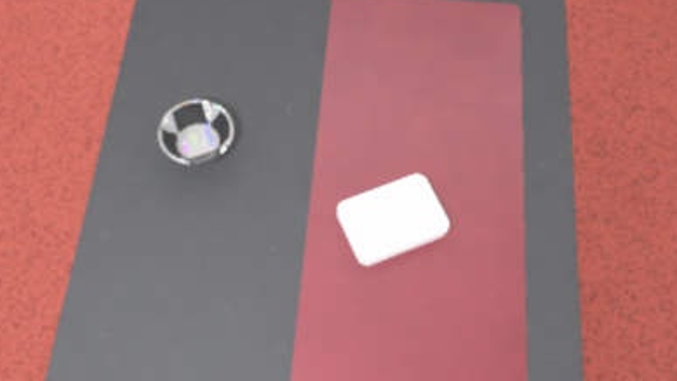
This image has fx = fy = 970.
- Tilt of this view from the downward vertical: 27°
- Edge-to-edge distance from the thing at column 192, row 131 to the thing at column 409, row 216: 14.2 centimeters
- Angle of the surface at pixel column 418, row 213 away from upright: 90°
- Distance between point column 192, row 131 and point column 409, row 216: 27.3 centimeters
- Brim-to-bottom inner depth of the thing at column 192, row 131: 3.1 centimeters
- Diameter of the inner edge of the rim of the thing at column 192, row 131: 8.0 centimeters
